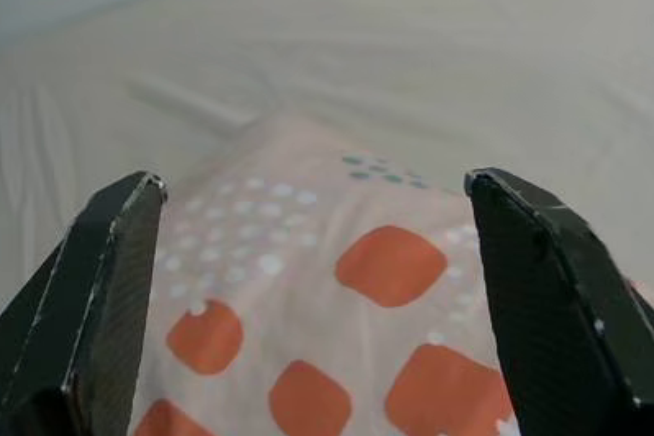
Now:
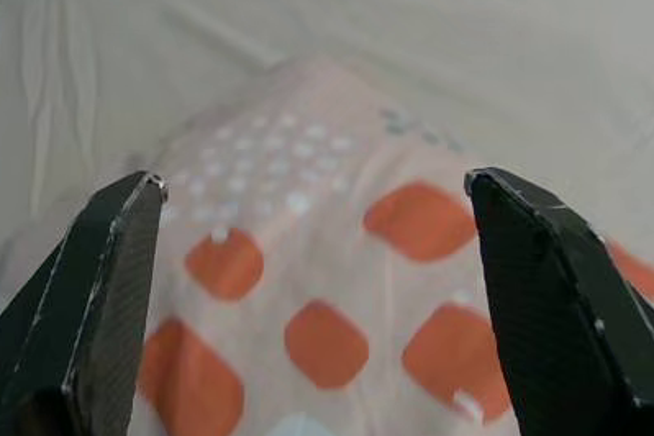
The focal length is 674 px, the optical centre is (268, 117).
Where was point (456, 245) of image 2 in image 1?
[426, 284]
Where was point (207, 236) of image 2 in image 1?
[186, 312]
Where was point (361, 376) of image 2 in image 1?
[346, 432]
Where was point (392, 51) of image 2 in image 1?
[357, 94]
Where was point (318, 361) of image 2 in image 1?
[304, 423]
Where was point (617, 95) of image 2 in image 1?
[579, 104]
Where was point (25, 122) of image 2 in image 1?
[9, 219]
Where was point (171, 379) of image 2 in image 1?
out of view
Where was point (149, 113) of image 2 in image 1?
hidden
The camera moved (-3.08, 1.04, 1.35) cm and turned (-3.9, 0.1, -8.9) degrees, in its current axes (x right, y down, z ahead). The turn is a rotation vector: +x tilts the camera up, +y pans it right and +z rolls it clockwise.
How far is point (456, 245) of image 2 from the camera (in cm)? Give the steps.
Same point in image 1: (426, 284)
Lens distortion: small
Corrected for the turn = (426, 284) rotated by (3.9, -0.1, 8.9) degrees = (399, 258)
Disparity in x = 399 - 456 = -57 px
Pixels from centre = 399 - 268 = 131 px
Depth = (focal length * move right - pixels from centre * move ahead) / disparity = (674 * (-3.08) - 131 * 1.35) / (-57) = (-2075.92 - 176.85) / (-57) = -2252.77 / (-57) = 39.5 cm
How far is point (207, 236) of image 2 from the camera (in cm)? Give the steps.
Same point in image 1: (186, 312)
Lens distortion: small
Corrected for the turn = (186, 312) rotated by (3.9, -0.1, 8.9) degrees = (161, 249)
Disparity in x = 161 - 207 = -46 px
Pixels from centre = 161 - 268 = -107 px
Depth = (focal length * move right - pixels from centre * move ahead) / disparity = (674 * (-3.08) - (-107) * 1.35) / (-46) = (-2075.92 - (-144.45)) / (-46) = -1931.47 / (-46) = 42.0 cm
